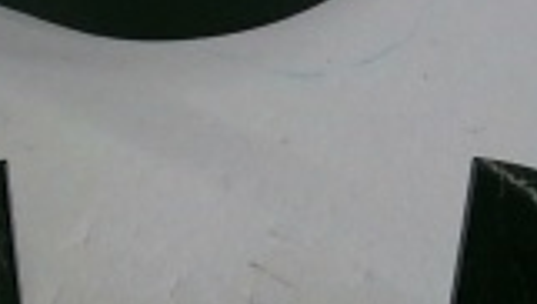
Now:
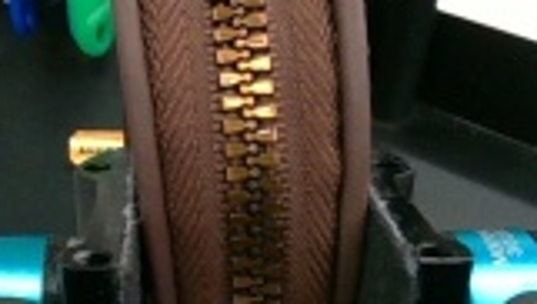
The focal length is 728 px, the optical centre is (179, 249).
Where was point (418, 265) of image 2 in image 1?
on the gripper
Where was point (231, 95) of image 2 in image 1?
out of view
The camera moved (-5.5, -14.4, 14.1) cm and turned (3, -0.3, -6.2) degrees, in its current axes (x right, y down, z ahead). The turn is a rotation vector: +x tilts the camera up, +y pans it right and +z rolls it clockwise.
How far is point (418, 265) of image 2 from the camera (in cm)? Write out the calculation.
Match in image 1: it moves with the camera, so can't triangulate
Estimated depth ≈ 7.6 cm
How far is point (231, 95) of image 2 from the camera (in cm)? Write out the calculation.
Match in image 1: out of view, so can't triangulate
Estimated depth ≈ 7.6 cm
